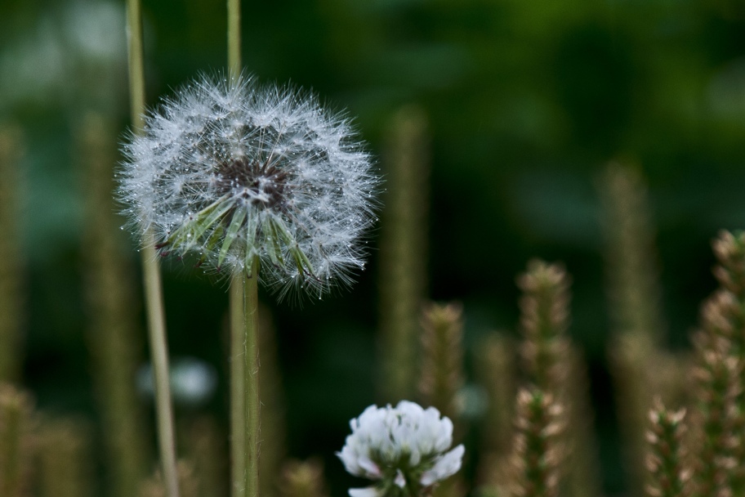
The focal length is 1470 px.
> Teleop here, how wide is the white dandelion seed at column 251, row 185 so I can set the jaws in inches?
1.6 inches
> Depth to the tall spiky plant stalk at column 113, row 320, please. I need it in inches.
15.5 inches
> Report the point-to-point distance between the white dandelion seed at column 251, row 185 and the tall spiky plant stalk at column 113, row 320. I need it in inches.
7.1 inches
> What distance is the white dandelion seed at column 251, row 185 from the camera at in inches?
8.8 inches
